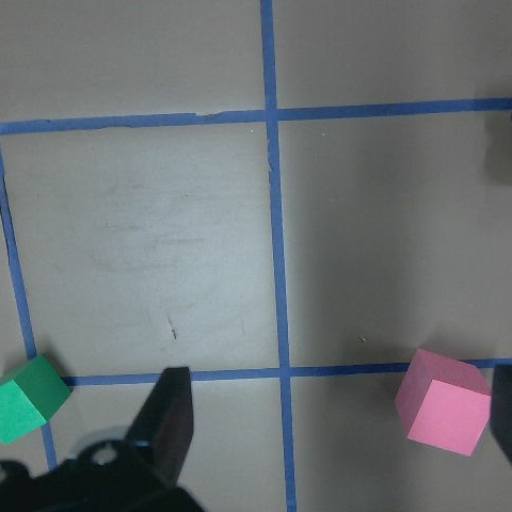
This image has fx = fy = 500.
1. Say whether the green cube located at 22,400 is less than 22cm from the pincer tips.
no
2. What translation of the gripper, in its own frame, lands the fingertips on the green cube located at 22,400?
left: 256mm, down: 137mm, forward: 233mm
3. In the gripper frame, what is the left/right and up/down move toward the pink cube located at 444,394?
right: 97mm, down: 126mm
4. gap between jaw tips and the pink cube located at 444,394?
281mm
